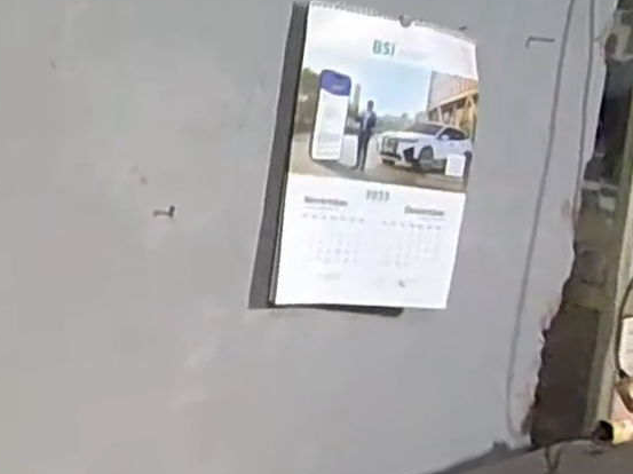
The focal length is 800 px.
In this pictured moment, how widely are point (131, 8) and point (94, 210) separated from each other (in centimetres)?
25.6

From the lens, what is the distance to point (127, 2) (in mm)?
983

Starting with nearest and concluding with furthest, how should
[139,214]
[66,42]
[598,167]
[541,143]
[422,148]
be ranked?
1. [66,42]
2. [139,214]
3. [422,148]
4. [541,143]
5. [598,167]

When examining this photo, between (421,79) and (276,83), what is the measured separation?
22.3 cm

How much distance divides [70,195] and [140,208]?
90 mm

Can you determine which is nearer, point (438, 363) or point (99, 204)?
point (99, 204)

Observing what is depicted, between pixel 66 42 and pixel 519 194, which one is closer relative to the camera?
pixel 66 42

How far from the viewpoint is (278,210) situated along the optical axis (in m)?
1.143

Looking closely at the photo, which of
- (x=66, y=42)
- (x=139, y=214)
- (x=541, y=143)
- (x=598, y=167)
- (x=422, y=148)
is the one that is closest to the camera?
(x=66, y=42)

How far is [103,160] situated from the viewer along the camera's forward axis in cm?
99.6

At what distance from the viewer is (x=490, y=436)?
1.572 metres

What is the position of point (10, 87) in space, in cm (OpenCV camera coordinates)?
(-35.3, -17.3, 91.6)

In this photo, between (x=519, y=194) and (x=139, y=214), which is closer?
(x=139, y=214)

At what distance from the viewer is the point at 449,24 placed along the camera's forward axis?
1313mm

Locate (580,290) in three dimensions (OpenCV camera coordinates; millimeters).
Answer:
(508, 102, 1566)

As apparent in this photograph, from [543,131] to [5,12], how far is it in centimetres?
96.5

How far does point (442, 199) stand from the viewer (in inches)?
48.11

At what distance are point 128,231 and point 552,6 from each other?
0.844 metres

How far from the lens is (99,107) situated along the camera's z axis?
3.207 feet

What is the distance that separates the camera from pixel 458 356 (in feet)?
5.134

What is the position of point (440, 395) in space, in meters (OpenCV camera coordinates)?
(0.238, 0.306, 1.568)

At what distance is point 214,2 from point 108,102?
20.1cm

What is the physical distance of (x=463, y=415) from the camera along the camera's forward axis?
1571 mm
